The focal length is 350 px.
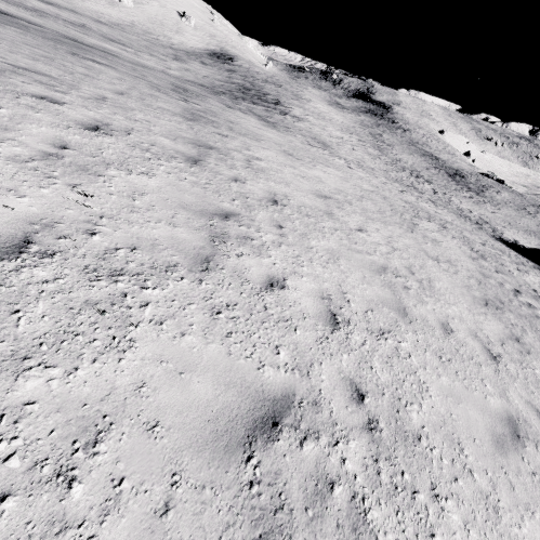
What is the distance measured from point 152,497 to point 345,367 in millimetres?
2815

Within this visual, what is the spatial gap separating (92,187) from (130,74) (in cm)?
1143

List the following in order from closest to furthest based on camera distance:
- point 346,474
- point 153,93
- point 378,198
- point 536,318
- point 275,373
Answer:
1. point 346,474
2. point 275,373
3. point 536,318
4. point 153,93
5. point 378,198

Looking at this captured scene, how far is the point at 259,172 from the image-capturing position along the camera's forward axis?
1015 centimetres

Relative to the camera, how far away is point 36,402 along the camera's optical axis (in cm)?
269

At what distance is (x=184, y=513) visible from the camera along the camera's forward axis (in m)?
2.58

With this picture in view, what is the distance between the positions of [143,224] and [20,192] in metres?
1.50

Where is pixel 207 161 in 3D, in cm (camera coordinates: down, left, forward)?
(-279, 159, 871)

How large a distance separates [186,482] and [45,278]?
237 centimetres

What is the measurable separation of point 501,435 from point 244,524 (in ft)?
14.1

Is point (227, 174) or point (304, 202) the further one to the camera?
point (304, 202)

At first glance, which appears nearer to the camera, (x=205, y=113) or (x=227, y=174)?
(x=227, y=174)

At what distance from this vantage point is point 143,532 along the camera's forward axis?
2.40 m

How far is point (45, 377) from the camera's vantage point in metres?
2.85

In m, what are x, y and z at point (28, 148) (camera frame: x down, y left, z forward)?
(-1.83, 3.59, 5.18)

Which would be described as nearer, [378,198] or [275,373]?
[275,373]

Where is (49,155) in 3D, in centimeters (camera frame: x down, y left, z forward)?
(-178, 338, 532)

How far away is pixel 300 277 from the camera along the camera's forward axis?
6.10 meters

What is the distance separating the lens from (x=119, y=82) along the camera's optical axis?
11.3 meters

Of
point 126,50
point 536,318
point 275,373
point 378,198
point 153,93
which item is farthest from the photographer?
point 126,50

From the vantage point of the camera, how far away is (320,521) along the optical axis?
2963 mm

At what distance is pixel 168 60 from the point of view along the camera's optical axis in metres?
52.2

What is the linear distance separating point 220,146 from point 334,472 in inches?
367
